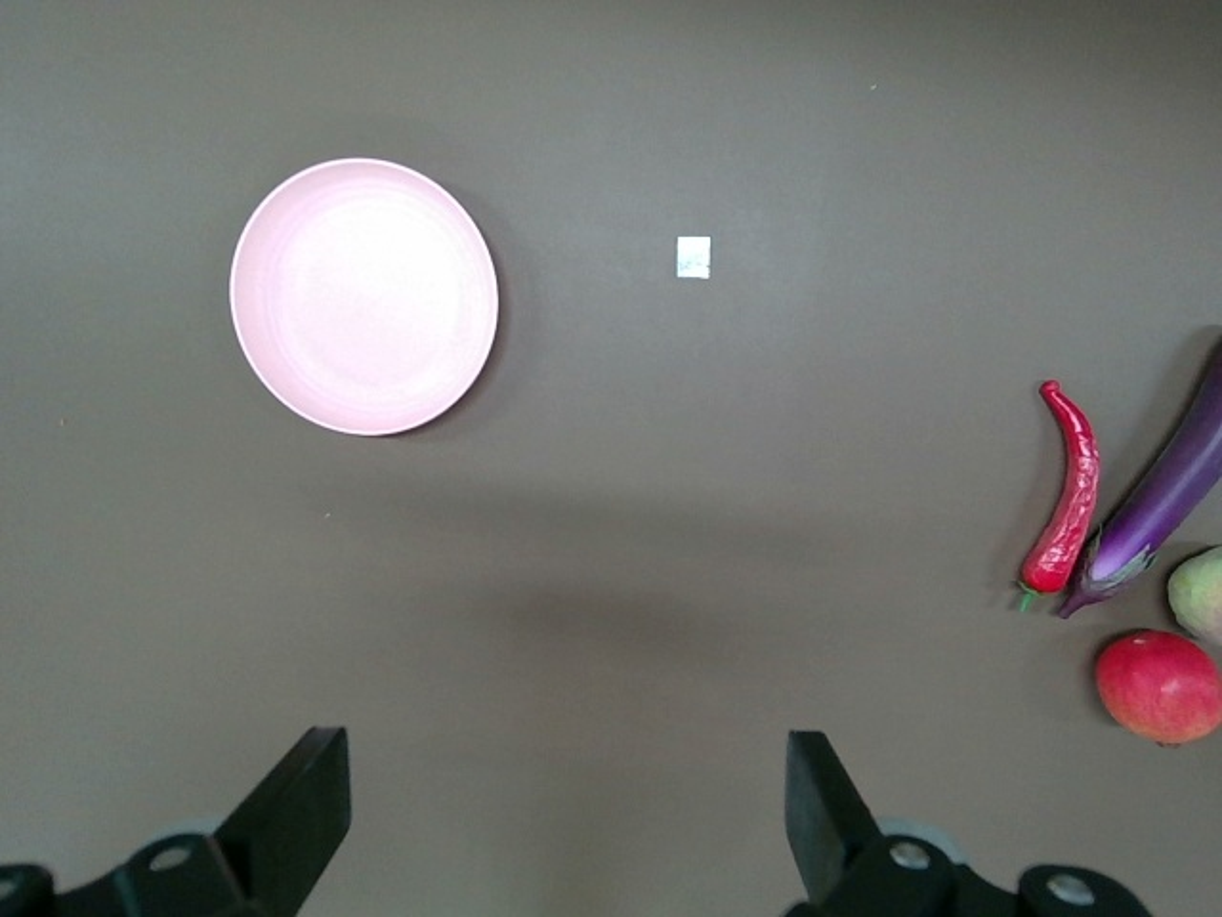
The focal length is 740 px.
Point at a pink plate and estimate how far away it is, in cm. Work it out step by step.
Position in the image: (363, 298)
Opposite edges: (363, 159), (363, 434)
Size in pixels = 434 - 159 = 275 px
Actual size ≈ 20.1 cm
Distance = focal length * actual size / size in pixels = 740 * 20.1 / 275 = 54.1 cm
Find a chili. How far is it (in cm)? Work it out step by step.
Position in the image: (1066, 495)
Opposite edges: (1052, 592), (1072, 402)
Size in pixels = sqrt((1072 - 1052)^2 + (592 - 402)^2) = 191 px
Actual size ≈ 14.2 cm
Distance = focal length * actual size / size in pixels = 740 * 14.2 / 191 = 55.0 cm
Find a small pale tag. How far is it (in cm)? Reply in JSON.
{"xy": [695, 256], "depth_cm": 55.2}
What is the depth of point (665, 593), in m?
0.59
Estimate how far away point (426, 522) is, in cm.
58.9
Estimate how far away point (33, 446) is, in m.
0.59
